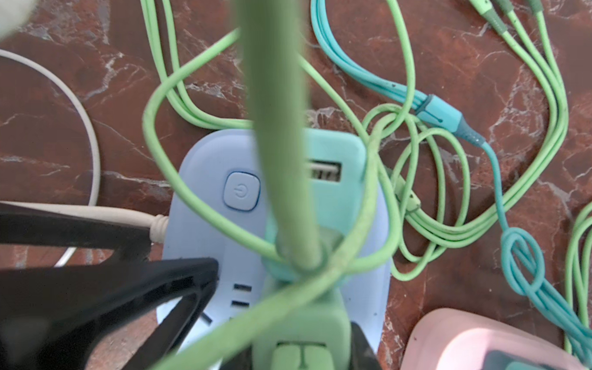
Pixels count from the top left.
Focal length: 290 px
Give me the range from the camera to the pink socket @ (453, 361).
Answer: Approximately 14.9cm.
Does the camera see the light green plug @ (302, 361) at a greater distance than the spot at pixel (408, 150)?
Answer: no
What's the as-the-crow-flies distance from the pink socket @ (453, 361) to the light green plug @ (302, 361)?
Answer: Approximately 11.6cm.
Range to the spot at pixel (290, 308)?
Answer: 7.8cm.
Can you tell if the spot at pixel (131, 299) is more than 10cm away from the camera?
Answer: no
